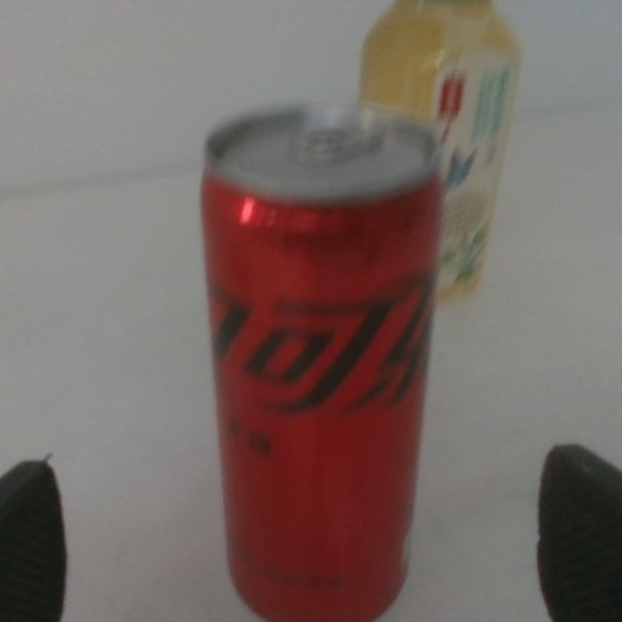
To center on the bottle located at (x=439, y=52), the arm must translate right.
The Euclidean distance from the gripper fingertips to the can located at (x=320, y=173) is 7cm.
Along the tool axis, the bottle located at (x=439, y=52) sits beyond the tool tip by 24cm.
